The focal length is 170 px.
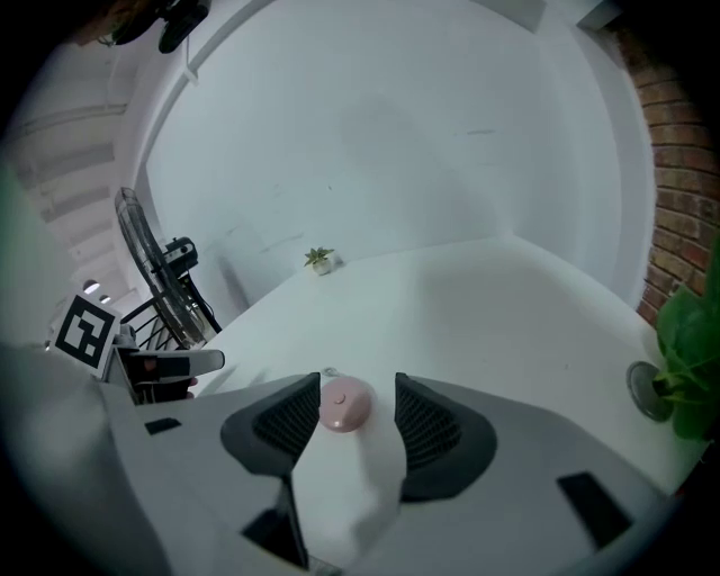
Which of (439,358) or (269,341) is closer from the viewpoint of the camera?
(439,358)

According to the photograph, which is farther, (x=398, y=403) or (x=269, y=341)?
(x=269, y=341)

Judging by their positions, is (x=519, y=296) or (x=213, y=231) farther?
(x=213, y=231)

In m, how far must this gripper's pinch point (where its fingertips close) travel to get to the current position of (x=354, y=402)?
0.05

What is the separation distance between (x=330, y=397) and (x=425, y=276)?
0.27 metres

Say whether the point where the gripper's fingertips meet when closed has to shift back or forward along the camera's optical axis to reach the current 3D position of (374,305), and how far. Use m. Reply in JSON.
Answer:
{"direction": "forward", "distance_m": 0.176}

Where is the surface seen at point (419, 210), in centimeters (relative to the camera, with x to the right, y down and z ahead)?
(16.7, -22.9, 44.9)

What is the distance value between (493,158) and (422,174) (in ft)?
0.68

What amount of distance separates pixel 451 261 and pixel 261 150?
2.371 ft

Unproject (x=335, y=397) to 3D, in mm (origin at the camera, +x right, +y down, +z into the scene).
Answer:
(-23, 97, 138)

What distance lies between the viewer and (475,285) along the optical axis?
0.801 ft

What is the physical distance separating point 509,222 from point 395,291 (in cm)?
42.7

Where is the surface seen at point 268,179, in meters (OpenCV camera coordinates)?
(-0.337, -0.404, 0.510)

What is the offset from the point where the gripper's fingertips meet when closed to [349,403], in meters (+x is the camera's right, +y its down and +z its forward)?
(-0.003, 0.044, 0.023)

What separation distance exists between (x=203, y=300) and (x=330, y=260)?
67.2 centimetres

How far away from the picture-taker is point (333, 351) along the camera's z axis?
8.26 inches

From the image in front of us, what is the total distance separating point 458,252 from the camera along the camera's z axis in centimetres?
38.6

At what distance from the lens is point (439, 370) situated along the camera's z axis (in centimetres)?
14.3

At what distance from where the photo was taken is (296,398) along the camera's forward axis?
72 millimetres

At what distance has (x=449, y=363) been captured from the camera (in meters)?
0.14

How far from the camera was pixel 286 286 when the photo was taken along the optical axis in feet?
1.80

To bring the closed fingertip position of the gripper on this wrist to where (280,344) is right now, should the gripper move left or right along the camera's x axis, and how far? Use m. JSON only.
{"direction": "left", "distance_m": 0.124}

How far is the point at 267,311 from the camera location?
1.317 feet

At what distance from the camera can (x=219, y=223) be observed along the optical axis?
66.2 centimetres

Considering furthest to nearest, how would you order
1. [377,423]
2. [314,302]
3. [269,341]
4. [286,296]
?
[286,296], [314,302], [269,341], [377,423]

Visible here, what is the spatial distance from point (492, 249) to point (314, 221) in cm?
53.7

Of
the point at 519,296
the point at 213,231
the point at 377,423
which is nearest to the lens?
the point at 377,423
